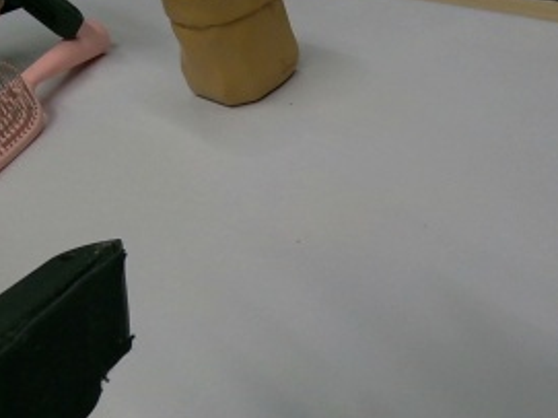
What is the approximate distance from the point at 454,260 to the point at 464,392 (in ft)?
0.196

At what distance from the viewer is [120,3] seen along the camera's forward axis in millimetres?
536

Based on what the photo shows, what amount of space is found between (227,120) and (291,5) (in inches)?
7.98

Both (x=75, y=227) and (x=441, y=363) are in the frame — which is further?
(x=75, y=227)

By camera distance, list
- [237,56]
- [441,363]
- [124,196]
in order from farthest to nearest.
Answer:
[237,56] > [124,196] > [441,363]

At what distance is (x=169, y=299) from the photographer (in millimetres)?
205

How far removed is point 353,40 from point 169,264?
0.820 feet

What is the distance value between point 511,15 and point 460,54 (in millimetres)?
78

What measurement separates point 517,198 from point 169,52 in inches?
12.56

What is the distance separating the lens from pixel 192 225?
0.238 meters

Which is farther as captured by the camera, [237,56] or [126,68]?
[126,68]

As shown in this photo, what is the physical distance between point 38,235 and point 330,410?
0.189 m

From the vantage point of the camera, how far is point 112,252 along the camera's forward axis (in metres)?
0.082

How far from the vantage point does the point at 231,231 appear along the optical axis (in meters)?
0.230

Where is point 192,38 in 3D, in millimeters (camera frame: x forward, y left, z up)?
(290, 55, 109)

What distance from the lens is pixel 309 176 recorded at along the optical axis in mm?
251

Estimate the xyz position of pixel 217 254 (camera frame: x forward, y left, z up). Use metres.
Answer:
(0.220, 0.030, -0.022)

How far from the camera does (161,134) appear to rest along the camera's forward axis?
308mm

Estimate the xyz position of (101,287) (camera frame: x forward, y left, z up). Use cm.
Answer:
(7.7, 3.0, -1.3)

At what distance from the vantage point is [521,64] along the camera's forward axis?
0.300m

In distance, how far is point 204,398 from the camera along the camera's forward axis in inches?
6.59

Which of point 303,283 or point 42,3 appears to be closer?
point 303,283

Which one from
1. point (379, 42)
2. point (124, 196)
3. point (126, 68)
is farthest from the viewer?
point (126, 68)
